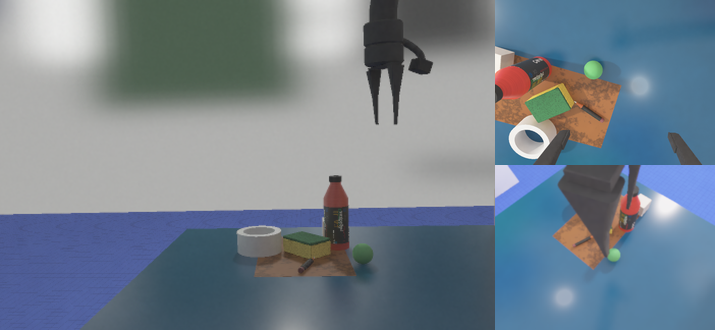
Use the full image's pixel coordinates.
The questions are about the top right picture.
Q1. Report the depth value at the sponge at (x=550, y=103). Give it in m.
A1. 0.397

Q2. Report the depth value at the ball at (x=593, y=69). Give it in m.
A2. 0.358

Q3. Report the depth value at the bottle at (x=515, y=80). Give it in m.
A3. 0.283

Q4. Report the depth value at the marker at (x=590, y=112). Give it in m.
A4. 0.427

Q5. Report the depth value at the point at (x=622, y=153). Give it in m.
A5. 0.474

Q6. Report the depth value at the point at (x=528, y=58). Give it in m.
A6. 0.407

